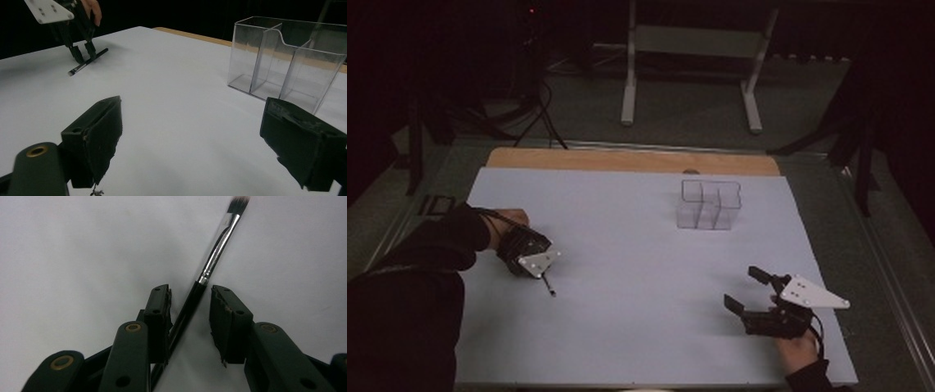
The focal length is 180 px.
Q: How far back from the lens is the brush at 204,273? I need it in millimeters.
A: 106 millimetres
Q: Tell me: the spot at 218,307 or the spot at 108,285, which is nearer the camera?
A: The spot at 218,307
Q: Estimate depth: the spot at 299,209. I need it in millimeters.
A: 92 millimetres
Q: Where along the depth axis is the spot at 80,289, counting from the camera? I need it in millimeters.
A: 125 millimetres
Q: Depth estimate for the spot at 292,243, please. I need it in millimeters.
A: 96 millimetres
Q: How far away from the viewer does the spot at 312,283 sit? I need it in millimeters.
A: 98 millimetres
